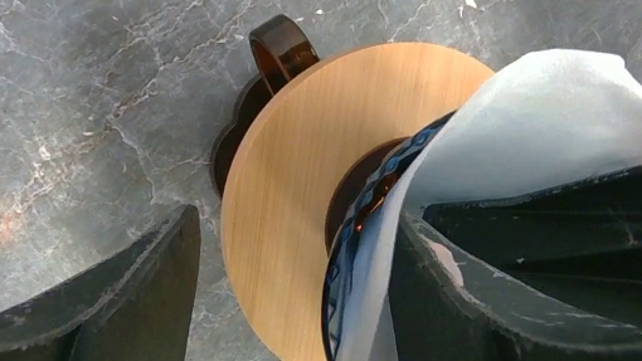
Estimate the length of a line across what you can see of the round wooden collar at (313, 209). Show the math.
True size ≈ 10.2 cm
Edges: (251, 329), (400, 43)
Size in the image = √((400 - 251)² + (329 - 43)²) = 322 px
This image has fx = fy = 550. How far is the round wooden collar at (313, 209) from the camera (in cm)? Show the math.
Distance = focal length · true size / size in the image = 550 · 10.2 / 322 = 17.4 cm
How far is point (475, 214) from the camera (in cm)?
16.2
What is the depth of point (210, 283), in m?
0.26
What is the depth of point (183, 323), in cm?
12.4
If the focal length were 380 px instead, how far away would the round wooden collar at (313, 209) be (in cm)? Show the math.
Distance = focal length · true size / size in the image = 380 · 10.2 / 322 = 12.0 cm
